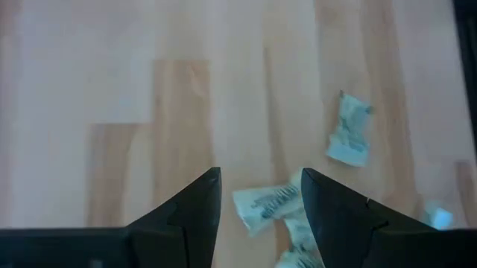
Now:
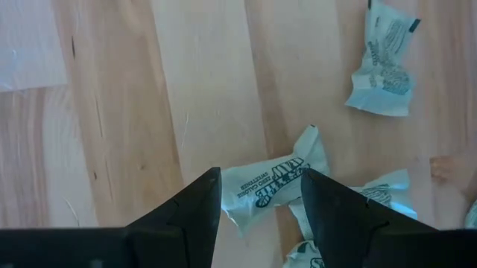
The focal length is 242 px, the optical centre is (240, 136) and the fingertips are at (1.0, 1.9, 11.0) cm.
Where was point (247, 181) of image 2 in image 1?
[258, 197]
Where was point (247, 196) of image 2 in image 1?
[257, 208]
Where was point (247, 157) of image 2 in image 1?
[258, 183]
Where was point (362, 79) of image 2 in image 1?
[336, 138]
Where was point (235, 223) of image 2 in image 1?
[248, 227]
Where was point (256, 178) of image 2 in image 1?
[264, 196]
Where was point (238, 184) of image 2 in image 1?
[253, 199]
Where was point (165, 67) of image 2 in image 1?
[213, 121]
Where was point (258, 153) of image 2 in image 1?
[266, 181]
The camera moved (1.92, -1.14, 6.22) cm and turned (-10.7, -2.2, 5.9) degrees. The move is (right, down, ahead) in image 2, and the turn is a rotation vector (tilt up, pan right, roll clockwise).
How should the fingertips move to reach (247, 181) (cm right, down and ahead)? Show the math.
Match in image 1: (258, 197)
Lens distortion: small
Without the rotation = (258, 197) rotated by (10.7, 2.2, -5.9) degrees = (270, 148)
Parallax in y = 148 − 181 = -33 px
Pixels from centre = 148 − 136 = 12 px
Depth = (focal length × move down − pixels from centre × move ahead) ÷ parallax = (242 × (-1.14) − 12 × 6.22) ÷ (-33) = (-275.88 − 74.64) ÷ (-33) = -350.52 ÷ (-33) = 10.6 cm
Right of the camera = (x − centre x) × depth ÷ focal length = (247 − 240) × 10.6 ÷ 242 = 0.3 cm
Down from the camera = (y − centre y) × depth ÷ focal length = (181 − 136) × 10.6 ÷ 242 = 2.0 cm
From the fingertips = (right, down, depth) − fingertips = (0.3, 2.0, 10.6) − (1.0, 1.9, 11.0) = (-0.7, 0.1, -0.4) cm
If I closed now, would that point be between the fingertips? yes
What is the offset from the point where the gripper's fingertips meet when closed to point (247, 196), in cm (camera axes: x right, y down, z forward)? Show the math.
Match in image 1: (257, 208)
Lens distortion: small
Without the rotation = (257, 208) rotated by (10.7, 2.2, -5.9) degrees = (270, 159)
Parallax in y = 159 − 196 = -37 px
Pixels from centre = 159 − 136 = 23 px
Depth = (focal length × move down − pixels from centre × move ahead) ÷ parallax = (242 × (-1.14) − 23 × 6.22) ÷ (-37) = (-275.88 − 143.06) ÷ (-37) = -418.94 ÷ (-37) = 11.3 cm
Right of the camera = (x − centre x) × depth ÷ focal length = (247 − 240) × 11.3 ÷ 242 = 0.3 cm
Down from the camera = (y − centre y) × depth ÷ focal length = (196 − 136) × 11.3 ÷ 242 = 2.8 cm
From the fingertips = (right, down, depth) − fingertips = (0.3, 2.8, 11.3) − (1.0, 1.9, 11.0) = (-0.7, 0.9, 0.3) cm
If I closed now, would that point be between the fingertips? yes
